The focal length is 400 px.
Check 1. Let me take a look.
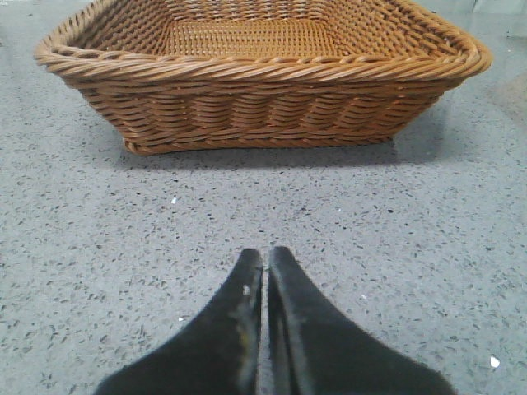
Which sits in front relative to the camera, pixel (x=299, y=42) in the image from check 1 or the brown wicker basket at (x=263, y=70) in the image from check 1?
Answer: brown wicker basket at (x=263, y=70) in the image from check 1
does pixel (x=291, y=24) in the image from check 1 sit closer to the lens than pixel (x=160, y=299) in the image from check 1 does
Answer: no
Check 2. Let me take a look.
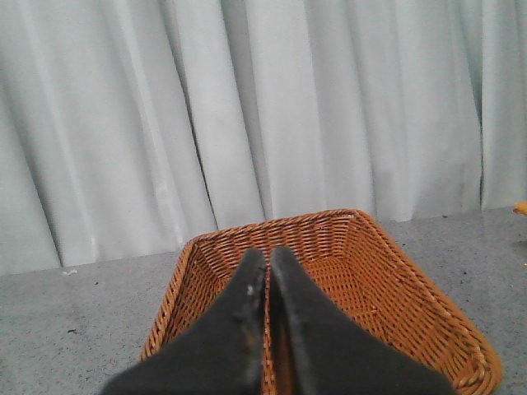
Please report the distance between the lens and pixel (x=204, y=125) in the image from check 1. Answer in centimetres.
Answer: 23.9
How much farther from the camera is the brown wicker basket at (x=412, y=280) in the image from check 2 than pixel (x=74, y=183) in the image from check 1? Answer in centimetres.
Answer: 13.5
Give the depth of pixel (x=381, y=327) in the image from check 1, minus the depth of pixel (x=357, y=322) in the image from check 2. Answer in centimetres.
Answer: -24.5
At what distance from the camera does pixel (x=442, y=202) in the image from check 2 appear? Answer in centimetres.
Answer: 65.9
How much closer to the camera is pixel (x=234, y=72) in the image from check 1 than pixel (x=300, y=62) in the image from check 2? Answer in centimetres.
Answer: 41.5
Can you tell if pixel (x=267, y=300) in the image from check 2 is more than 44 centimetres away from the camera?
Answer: no
